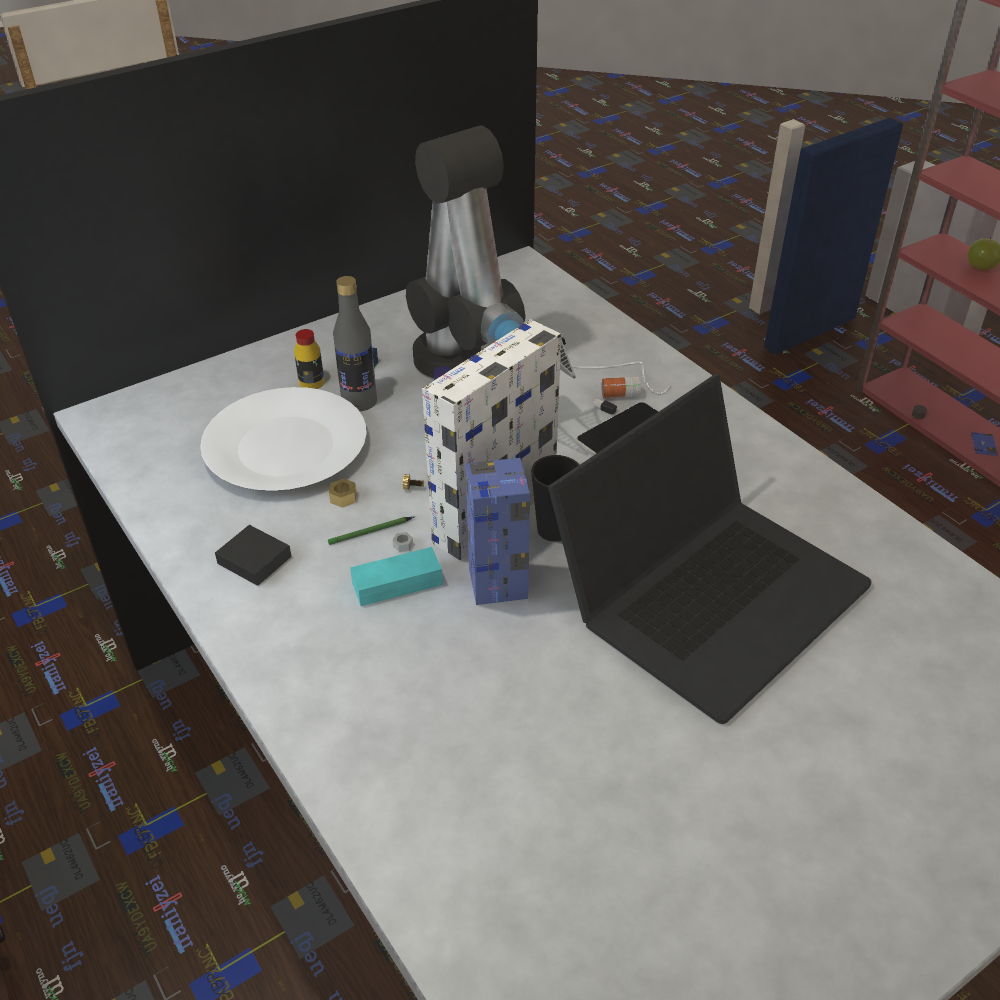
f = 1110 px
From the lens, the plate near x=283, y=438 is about 1.79 meters away.
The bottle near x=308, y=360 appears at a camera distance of 1.85 meters.
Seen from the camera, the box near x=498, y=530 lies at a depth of 1.43 meters.
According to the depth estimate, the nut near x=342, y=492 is 1.70 meters from the camera.
